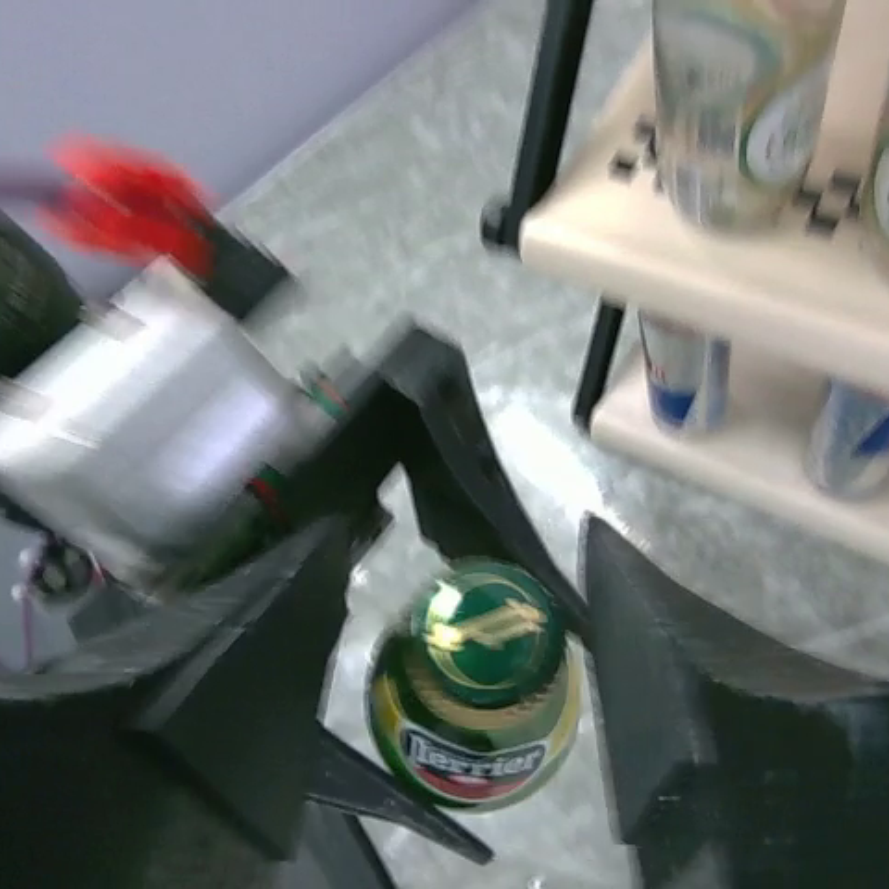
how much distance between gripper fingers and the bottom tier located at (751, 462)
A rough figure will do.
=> Something like 0.38 meters.
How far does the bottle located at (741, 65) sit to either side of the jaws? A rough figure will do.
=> Roughly 0.09 meters right.
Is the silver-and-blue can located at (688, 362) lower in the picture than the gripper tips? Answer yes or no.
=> No.
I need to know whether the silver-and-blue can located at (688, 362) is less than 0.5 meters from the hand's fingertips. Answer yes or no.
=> Yes
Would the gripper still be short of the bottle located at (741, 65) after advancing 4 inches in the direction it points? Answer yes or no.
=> Yes
